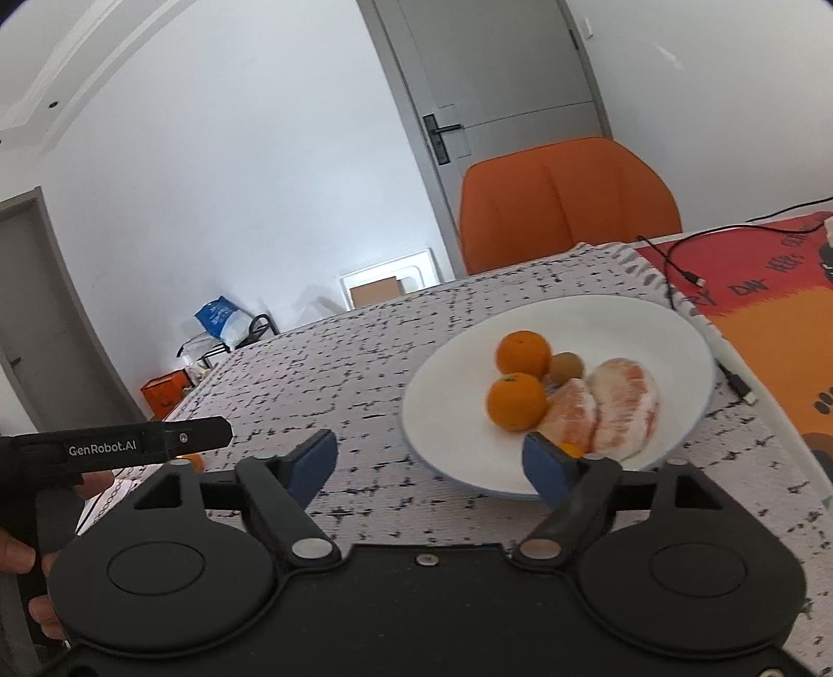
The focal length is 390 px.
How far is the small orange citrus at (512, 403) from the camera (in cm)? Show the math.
Physical span ≈ 3.9 cm
Edges: (487, 412), (546, 392)
Apparent span = √((546 - 487)² + (412 - 392)²) = 62 px
Depth = focal length · physical span / apparent span = 390 · 3.9 / 62 = 24.5 cm
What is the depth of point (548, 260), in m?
0.520
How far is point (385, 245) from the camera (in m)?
1.785
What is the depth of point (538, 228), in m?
0.753
